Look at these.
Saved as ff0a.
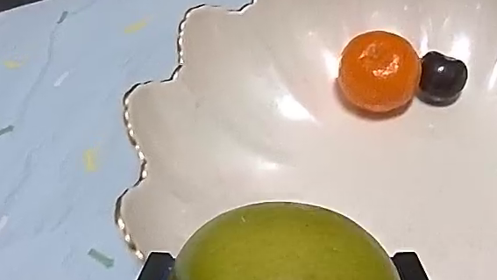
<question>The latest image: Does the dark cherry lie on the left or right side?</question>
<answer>Right</answer>
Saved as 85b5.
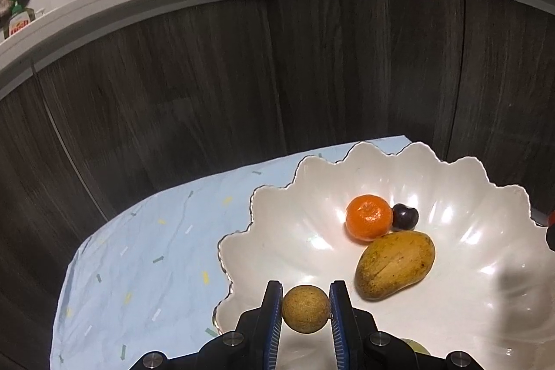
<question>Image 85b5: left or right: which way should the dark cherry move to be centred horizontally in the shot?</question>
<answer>Left</answer>
